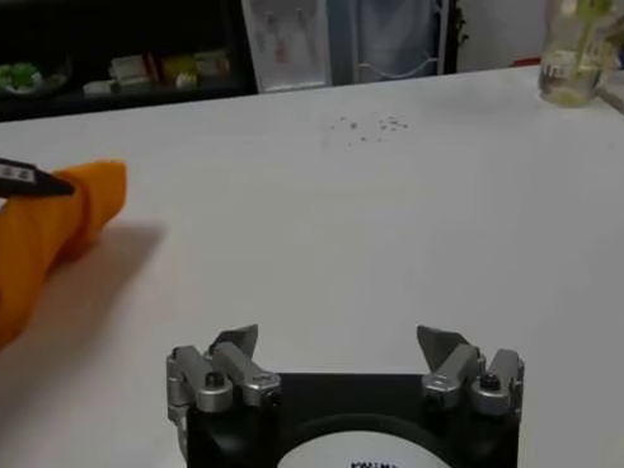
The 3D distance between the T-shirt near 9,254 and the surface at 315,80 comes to 1.49 m.
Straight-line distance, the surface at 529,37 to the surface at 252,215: 1.93 m.
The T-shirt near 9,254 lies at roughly 0.31 m from the camera.
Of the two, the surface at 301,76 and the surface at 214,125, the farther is the surface at 301,76.
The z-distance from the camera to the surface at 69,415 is 0.28 m.
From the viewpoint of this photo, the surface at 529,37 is 1.82 m away.
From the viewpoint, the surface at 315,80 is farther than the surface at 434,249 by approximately 1.27 m.
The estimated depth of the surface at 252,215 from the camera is 0.43 m.
